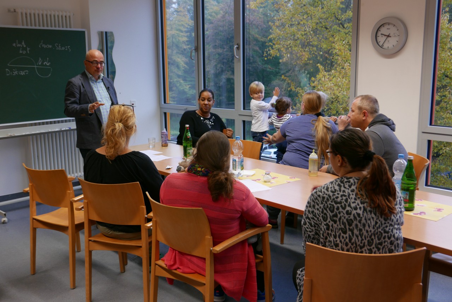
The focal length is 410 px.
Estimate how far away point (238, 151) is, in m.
3.271
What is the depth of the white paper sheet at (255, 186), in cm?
273.0
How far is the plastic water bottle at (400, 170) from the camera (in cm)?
243.6
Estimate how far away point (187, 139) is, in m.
3.703
